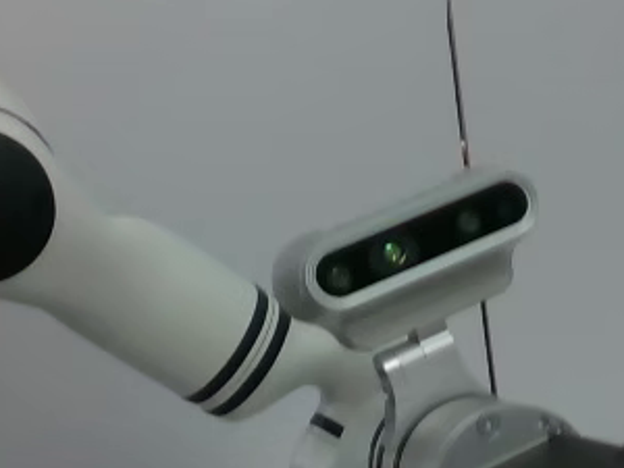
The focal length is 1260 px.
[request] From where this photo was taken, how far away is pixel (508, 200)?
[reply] 39.3 cm
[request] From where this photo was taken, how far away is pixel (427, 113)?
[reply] 82.0 cm
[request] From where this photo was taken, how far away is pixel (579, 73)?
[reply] 81.5 cm
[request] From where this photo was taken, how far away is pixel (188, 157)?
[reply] 82.8 cm
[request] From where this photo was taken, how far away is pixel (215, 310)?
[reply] 49.3 cm
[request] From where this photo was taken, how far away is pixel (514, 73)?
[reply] 81.5 cm
